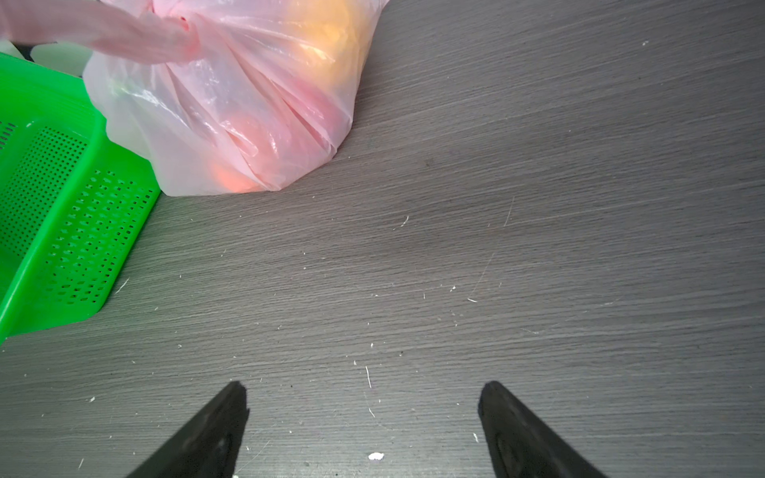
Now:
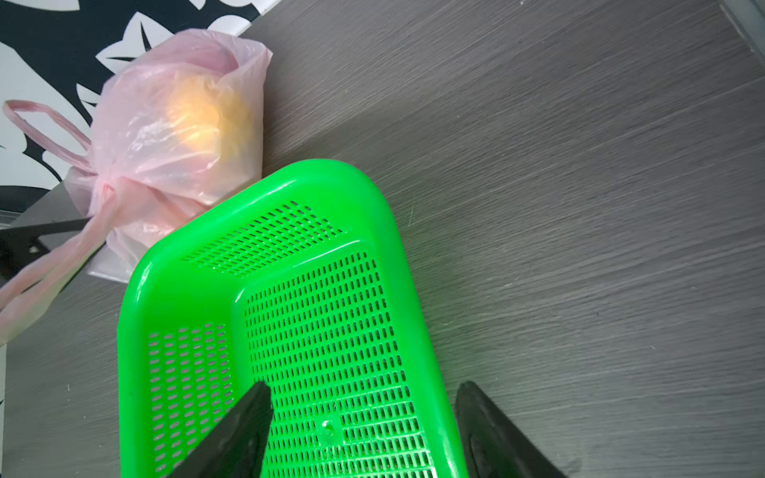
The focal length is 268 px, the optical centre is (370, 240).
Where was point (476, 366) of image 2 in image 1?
[566, 381]
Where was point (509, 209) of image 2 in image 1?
[615, 230]
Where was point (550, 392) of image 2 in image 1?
[644, 416]
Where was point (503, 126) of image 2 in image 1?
[616, 150]
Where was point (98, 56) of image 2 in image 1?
out of view
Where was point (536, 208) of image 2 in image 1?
[643, 235]
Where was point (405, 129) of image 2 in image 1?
[509, 129]
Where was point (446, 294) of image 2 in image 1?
[540, 302]
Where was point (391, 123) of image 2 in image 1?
[494, 120]
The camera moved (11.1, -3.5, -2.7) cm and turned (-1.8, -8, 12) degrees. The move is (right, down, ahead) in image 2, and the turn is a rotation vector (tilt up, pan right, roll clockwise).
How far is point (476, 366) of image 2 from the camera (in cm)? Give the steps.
Match in image 1: (566, 381)
Lens distortion: small, but non-square pixels can throw off triangulation
Estimated depth ≈ 21.0 cm
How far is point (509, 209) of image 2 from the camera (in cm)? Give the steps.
Match in image 1: (615, 230)
Lens distortion: small
Corrected for the turn = (615, 230) rotated by (1.8, 8, -12) degrees = (686, 156)
Disparity in x = 686 − 509 = 177 px
Pixels from centre = 686 − 370 = 316 px
Depth = (focal length × move right − pixels from centre × move ahead) ÷ disparity = (268 × 11.1 − 316 × (-2.7)) ÷ 177 = (2974.8 − (-853.2)) ÷ 177 = 3828 ÷ 177 = 21.6 cm
